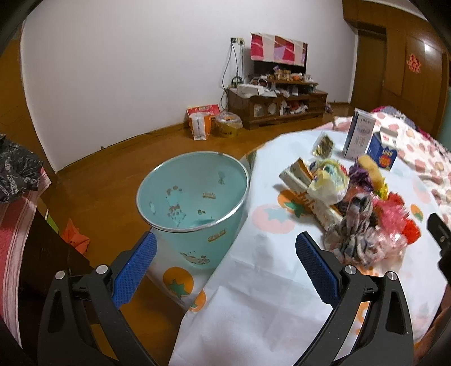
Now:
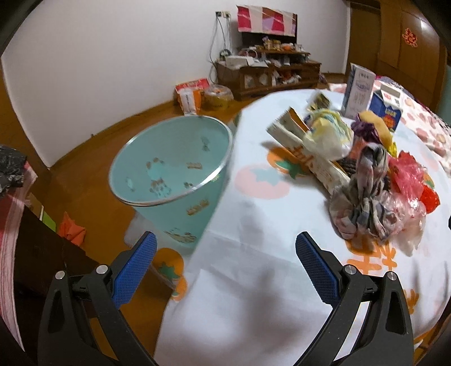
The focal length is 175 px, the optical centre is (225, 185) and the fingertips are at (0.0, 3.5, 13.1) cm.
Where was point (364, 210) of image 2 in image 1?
[350, 243]
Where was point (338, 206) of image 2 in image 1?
[331, 240]
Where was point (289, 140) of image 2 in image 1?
[297, 186]
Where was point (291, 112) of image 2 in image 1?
[300, 162]
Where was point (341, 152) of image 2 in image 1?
[336, 198]
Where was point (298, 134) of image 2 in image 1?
[304, 181]
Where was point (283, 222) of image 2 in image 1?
[288, 251]
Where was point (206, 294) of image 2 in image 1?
[223, 305]
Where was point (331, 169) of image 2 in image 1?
[327, 211]
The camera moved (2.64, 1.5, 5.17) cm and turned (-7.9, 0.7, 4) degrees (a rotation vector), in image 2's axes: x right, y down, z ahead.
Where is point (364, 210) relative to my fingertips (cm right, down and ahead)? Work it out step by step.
In image 1: (350, 243)
Lens distortion: too large to triangulate
Depth: about 12.5 cm
Right of the camera: about 13.2 cm
Down from the camera: about 2.4 cm
Offset = (right, down, depth) - fingertips = (13.2, 2.4, 12.5) - (0.0, 3.5, 13.1) = (13.2, -1.1, -0.6) cm
Would the fingertips close on that exact spot? no
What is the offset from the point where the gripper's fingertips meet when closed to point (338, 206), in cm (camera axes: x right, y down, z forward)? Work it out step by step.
In image 1: (331, 240)
Lens distortion: too large to triangulate
Depth: about 15.8 cm
Right of the camera: about 12.1 cm
Down from the camera: about 2.3 cm
Offset = (right, down, depth) - fingertips = (12.1, 2.3, 15.8) - (0.0, 3.5, 13.1) = (12.1, -1.2, 2.7) cm
Would the fingertips close on that exact spot? no
